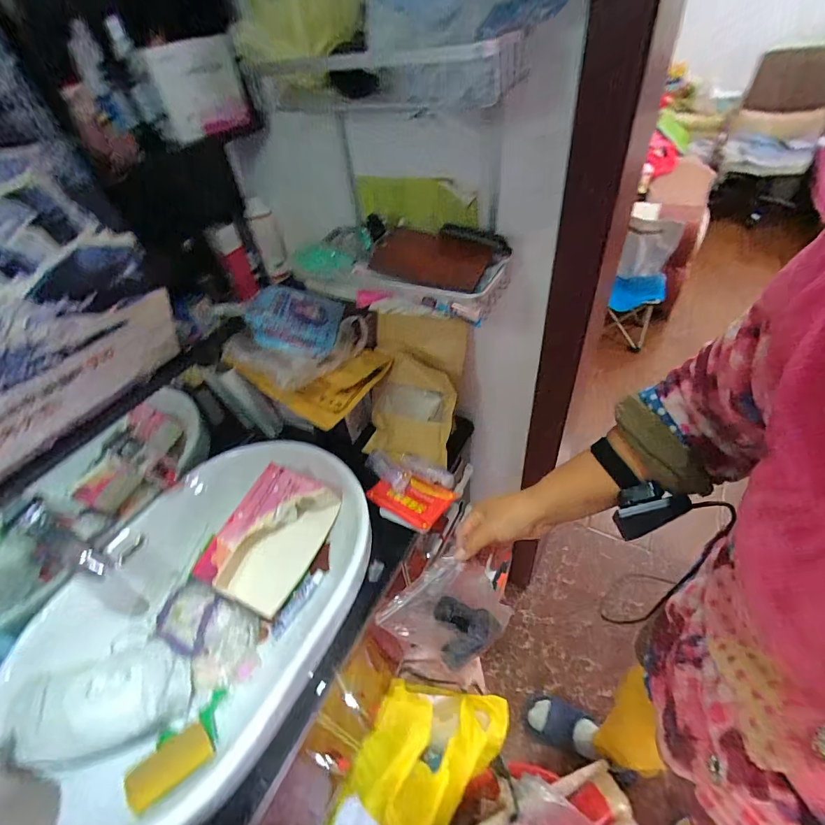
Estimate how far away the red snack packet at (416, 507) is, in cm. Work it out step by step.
Edges: (378, 480), (438, 518)
Physical size: about 13.0 cm
Size in pixels = sqrt((438 - 378)^2 + (518 - 480)^2) = 71 px
Focal length: about 420 px
Depth = focal length * physical size / size in pixels = 420 * 13.0 / 71 = 76.9 cm
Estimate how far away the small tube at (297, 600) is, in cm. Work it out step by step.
Edges: (321, 569), (271, 637)
Physical size: about 13.9 cm
Size in pixels = sqrt((321 - 271)^2 + (637 - 569)^2) = 84 px
Depth = focal length * physical size / size in pixels = 420 * 13.9 / 84 = 69.5 cm
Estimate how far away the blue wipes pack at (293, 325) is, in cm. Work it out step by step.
Edges: (244, 310), (339, 331)
Physical size: about 17.8 cm
Size in pixels = sqrt((339 - 244)^2 + (331 - 310)^2) = 97 px
Depth = focal length * physical size / size in pixels = 420 * 17.8 / 97 = 77.1 cm
